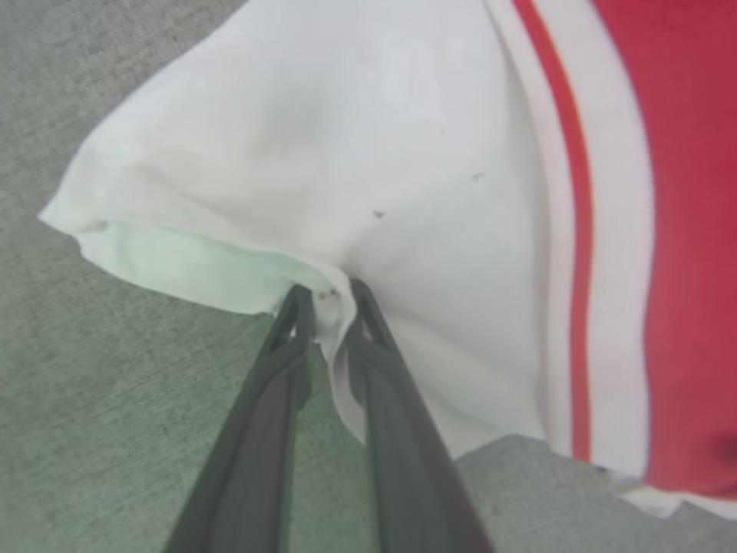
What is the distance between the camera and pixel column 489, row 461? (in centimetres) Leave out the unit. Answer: 10.5
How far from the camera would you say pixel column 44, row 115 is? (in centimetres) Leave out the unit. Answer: 8.5
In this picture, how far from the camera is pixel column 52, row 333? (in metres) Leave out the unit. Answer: 0.092
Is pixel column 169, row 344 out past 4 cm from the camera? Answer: yes
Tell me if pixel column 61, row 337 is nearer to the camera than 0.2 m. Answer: yes
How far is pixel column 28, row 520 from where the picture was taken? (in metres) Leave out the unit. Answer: 0.100
